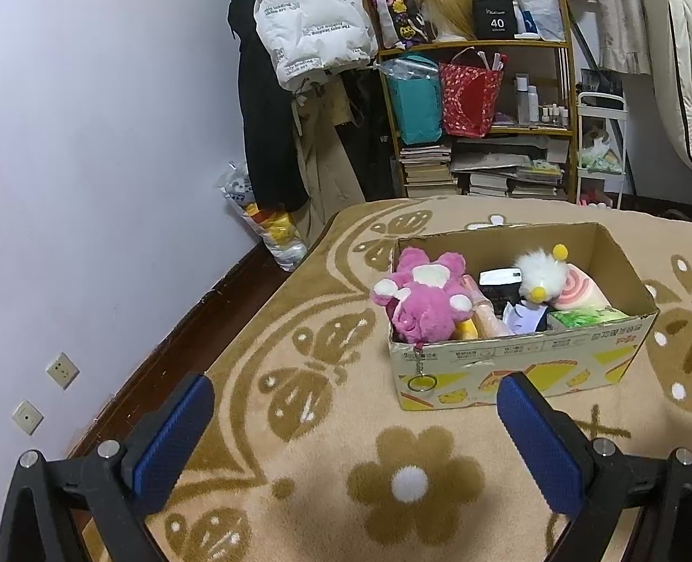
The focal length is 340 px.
Given the surface at (327,170) and the surface at (267,364), return the one closer to the camera. Reply in plain English.
Answer:
Of the surface at (327,170) and the surface at (267,364), nearest the camera position is the surface at (267,364).
I want to know how far the surface at (251,232) is from the camera. Answer in cm. Reply in plain English.
Answer:
The scene depth at the surface at (251,232) is 140.6 cm.
How big is the depth gap between the surface at (299,79) and the surface at (447,397)? Answer in cm. Reply in plain English.
Answer:
The depth of the surface at (299,79) exceeds that of the surface at (447,397) by 54.3 cm.
For this image, determine the depth of the surface at (424,170). Answer in cm. Reply in plain English.
Answer:
The surface at (424,170) sits 119.4 cm from the camera.
Along the viewing direction, how far away is the surface at (322,555)? Answer in cm. Reply in plain English.
Answer:
The estimated depth of the surface at (322,555) from the camera is 21.1 cm.
How far is it from the surface at (322,555) over to the surface at (327,170)? Answer in cm. Reply in plain English.
Answer:
The estimated distance from the surface at (327,170) to the surface at (322,555) is 118.9 cm.
